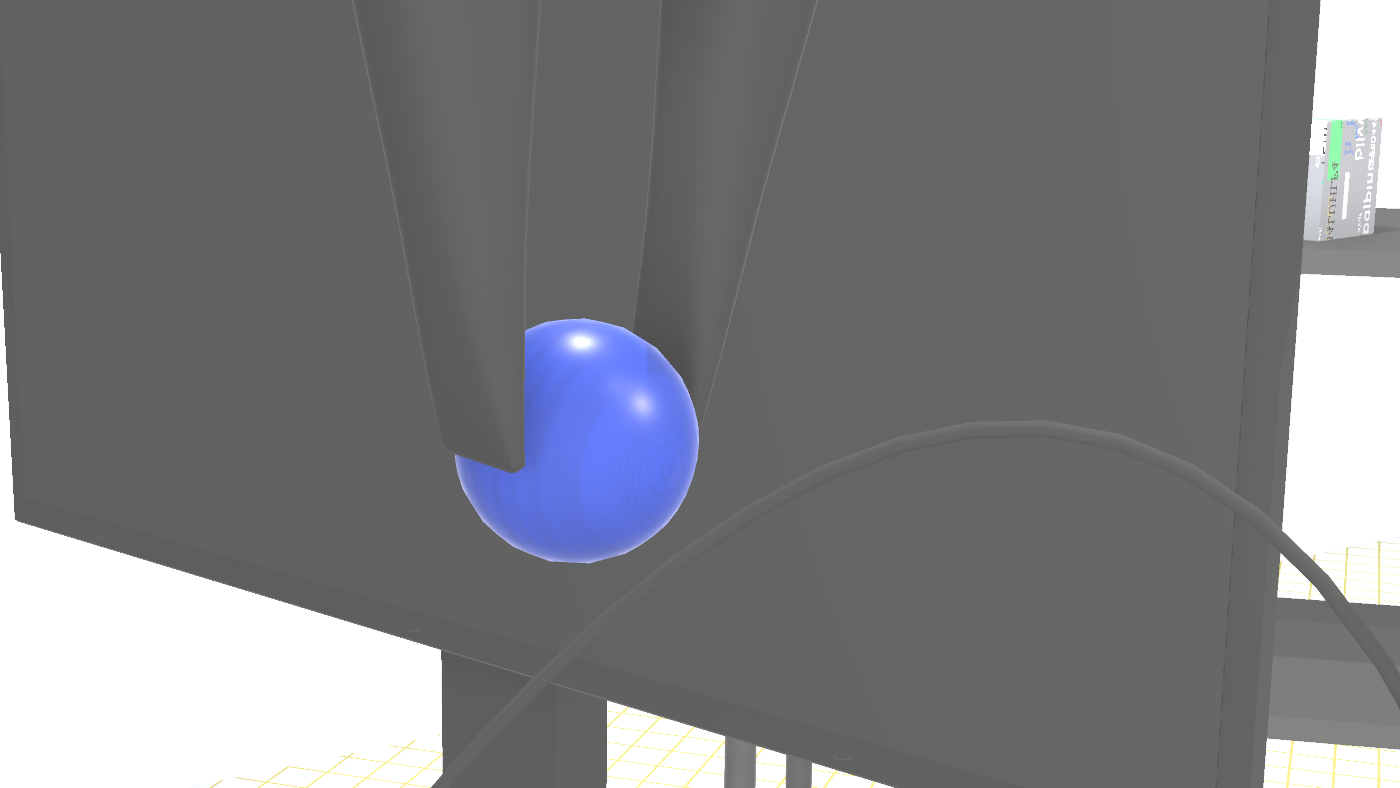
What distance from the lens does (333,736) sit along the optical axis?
2.682 m

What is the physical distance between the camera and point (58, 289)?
0.803 meters

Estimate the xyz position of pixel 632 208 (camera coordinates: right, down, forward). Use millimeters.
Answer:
(-20, -56, 608)

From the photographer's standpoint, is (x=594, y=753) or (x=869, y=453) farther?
(x=594, y=753)

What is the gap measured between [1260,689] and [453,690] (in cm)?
30.3

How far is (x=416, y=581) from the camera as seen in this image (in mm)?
694

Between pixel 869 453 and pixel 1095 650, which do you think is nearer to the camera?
pixel 869 453

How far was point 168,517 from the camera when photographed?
779 millimetres

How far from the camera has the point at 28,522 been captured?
0.842 m

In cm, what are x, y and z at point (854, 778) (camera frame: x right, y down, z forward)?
(20.1, 50.0, 264.0)

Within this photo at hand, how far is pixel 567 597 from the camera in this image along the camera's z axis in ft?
2.129

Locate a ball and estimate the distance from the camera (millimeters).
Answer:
(591, 446), 311 millimeters

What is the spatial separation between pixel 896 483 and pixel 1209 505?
9.3 centimetres

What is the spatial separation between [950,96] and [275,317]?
11.46 inches

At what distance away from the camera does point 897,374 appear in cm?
55.6

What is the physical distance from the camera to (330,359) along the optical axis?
70.5 centimetres

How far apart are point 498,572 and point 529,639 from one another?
0.024 meters

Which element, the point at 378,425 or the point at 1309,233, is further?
the point at 1309,233
